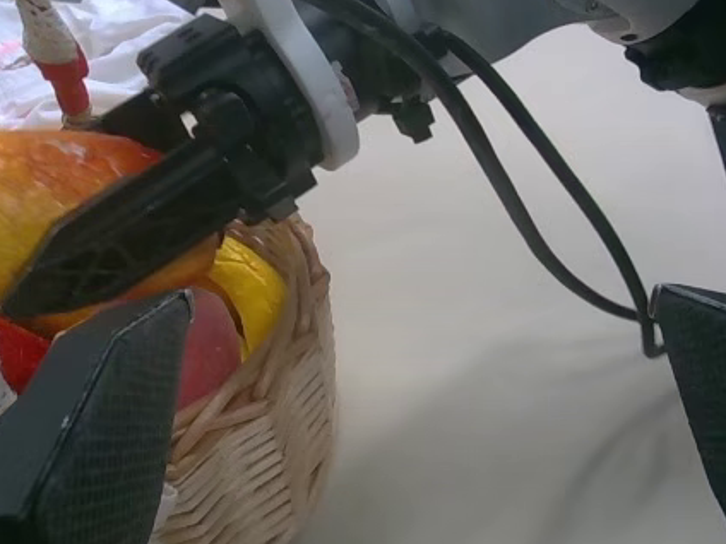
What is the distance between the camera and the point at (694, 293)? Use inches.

4

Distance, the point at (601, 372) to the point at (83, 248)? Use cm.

25

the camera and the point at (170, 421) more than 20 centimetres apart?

no

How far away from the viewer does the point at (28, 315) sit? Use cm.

18

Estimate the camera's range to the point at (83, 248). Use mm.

173

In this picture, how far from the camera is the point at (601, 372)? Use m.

0.33

